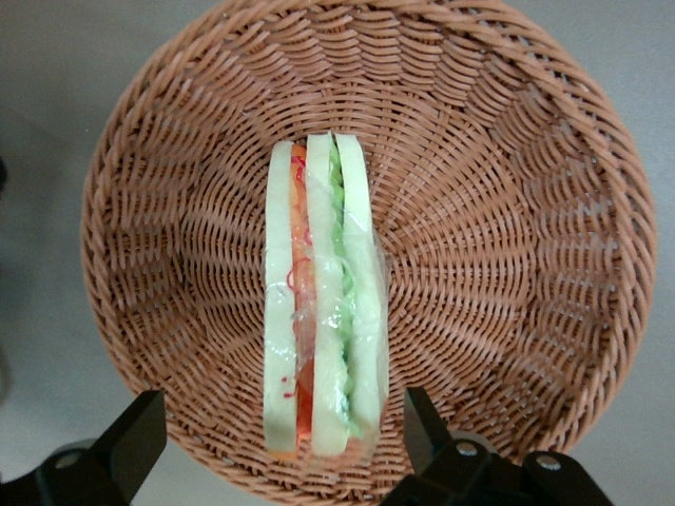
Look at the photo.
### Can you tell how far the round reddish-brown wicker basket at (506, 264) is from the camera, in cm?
Roughly 24.1 centimetres.

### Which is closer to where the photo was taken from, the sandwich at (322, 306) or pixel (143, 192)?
The sandwich at (322, 306).

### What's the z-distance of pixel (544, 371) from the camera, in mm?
Roughly 229 millimetres.

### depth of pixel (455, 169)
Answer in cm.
Roughly 23.2 centimetres.

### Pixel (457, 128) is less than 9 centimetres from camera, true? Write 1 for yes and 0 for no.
0

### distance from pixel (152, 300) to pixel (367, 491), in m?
Roughly 0.178 metres.

